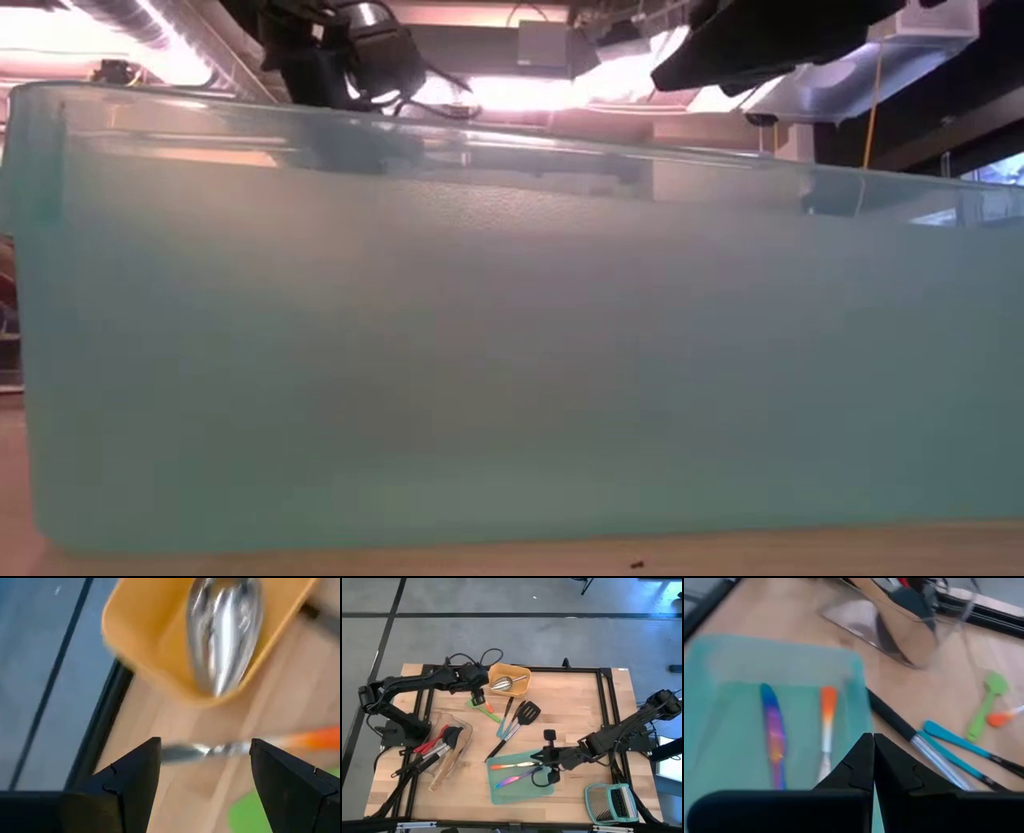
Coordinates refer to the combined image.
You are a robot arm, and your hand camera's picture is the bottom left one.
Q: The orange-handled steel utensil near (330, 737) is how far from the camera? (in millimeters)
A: 191 mm
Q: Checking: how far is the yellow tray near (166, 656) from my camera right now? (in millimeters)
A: 265 mm
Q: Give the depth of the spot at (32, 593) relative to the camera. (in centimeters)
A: 185.2 cm
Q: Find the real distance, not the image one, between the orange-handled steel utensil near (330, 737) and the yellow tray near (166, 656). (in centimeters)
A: 18.3 cm
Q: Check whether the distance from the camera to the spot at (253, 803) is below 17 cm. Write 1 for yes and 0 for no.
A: 0
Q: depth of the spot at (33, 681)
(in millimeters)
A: 1720 mm
